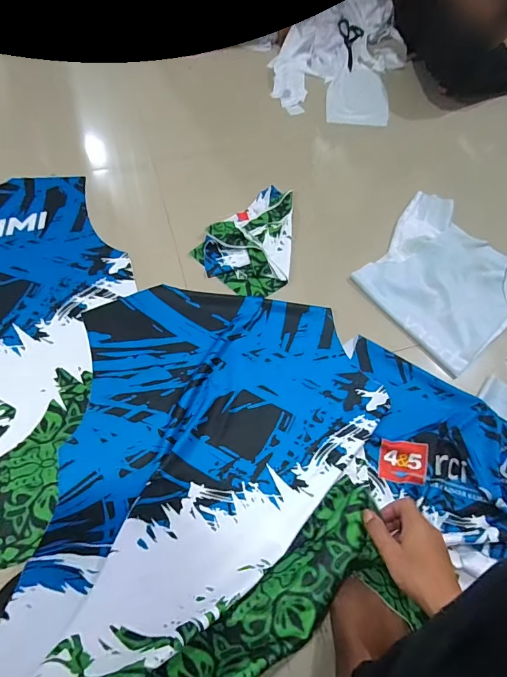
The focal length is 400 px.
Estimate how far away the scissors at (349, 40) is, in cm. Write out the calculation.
Edges: (339, 20), (351, 71)
True size parallel to the image plane ≈ 15.6 cm
Size in the image = √((351 − 339)² + (71 − 20)²) = 52 px
Distance from the camera = focal length × true size ÷ size in the image = 400 × 15.6 ÷ 52 = 120.0 cm
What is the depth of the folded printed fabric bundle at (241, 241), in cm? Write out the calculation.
Edges: (266, 188), (266, 297)
True size parallel to the image plane ≈ 22.4 cm
Size in the image = 297 − 188 = 109 px
Distance from the camera = focal length × true size ÷ size in the image = 400 × 22.4 ÷ 109 = 82.2 cm
